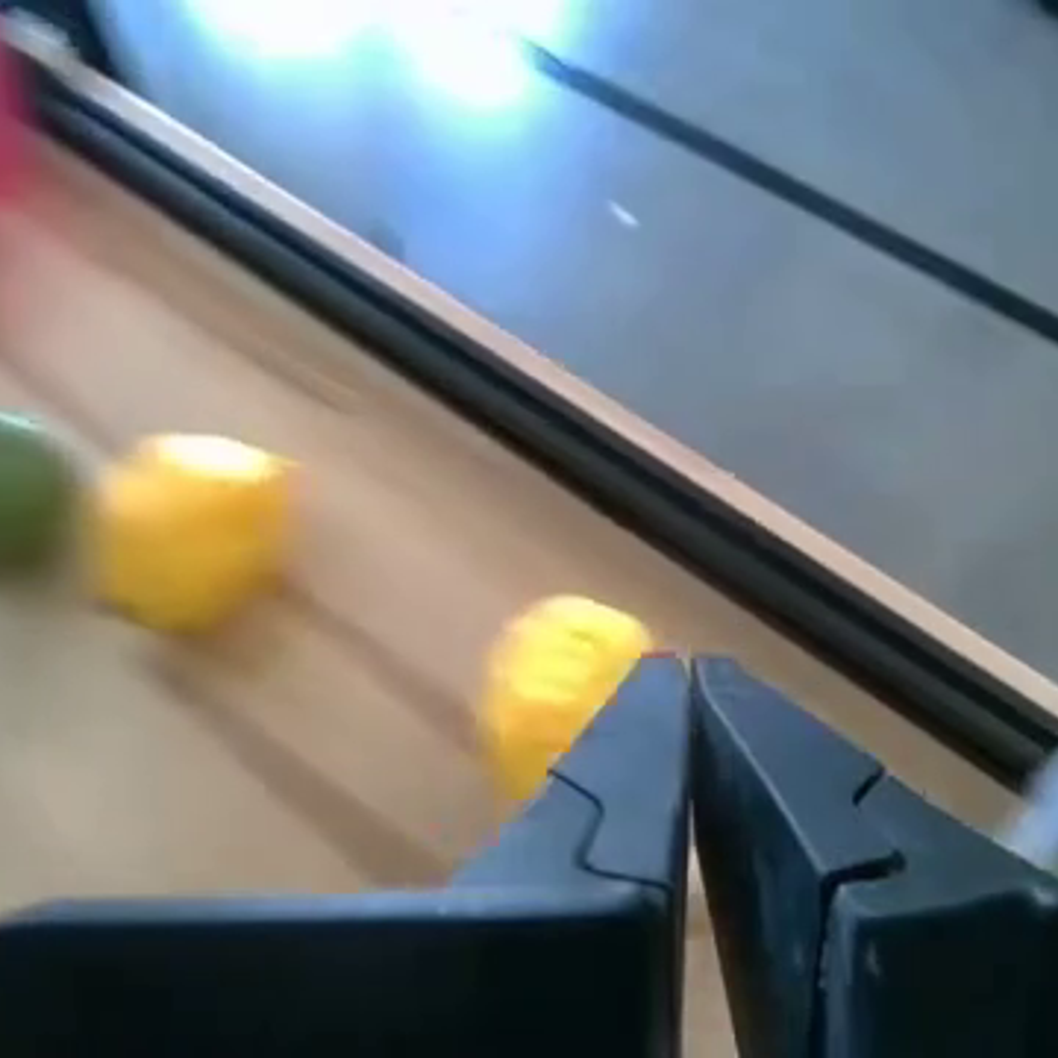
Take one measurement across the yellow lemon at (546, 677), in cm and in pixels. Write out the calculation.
True span ≈ 5.2 cm
Opposite edges: (488, 751), (603, 607)
Span in the image = √((603 − 488)² + (751 − 607)²) = 184 px
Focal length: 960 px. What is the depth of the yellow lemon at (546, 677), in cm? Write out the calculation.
Depth = focal length × true span ÷ span in the image = 960 × 5.2 ÷ 184 = 27.1 cm
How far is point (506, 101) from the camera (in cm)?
197.5
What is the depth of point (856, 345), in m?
1.64
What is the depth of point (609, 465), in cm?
33.5
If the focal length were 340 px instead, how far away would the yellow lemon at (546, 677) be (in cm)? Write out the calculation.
Depth = focal length × true span ÷ span in the image = 340 × 5.2 ÷ 184 = 9.6 cm
